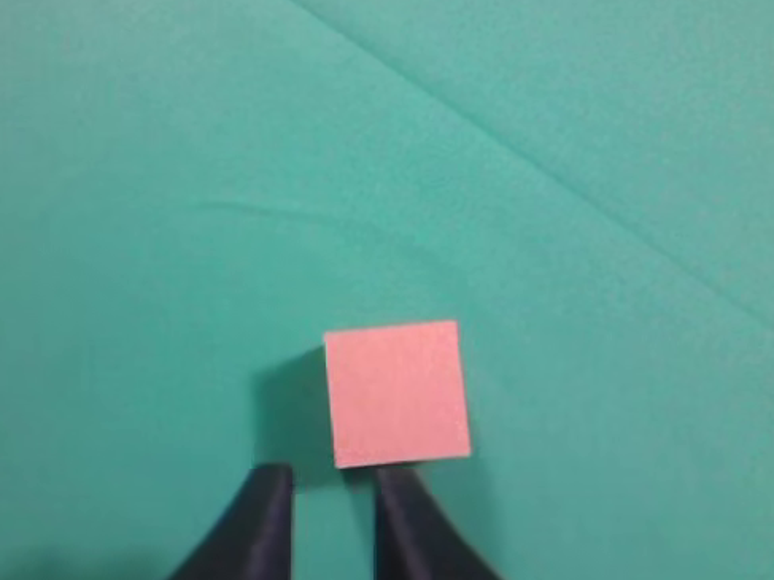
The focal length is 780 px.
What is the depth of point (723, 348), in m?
0.220
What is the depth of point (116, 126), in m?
0.232
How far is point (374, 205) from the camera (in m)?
0.228
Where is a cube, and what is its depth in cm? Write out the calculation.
Location: (396, 380)
Edges: (330, 400), (463, 388)
Size in pixels = sqrt((463 - 330)^2 + (400 - 388)^2) = 134 px
Real size: about 3.0 cm
Depth = focal length * real size / size in pixels = 780 * 3.0 / 134 = 17.5 cm
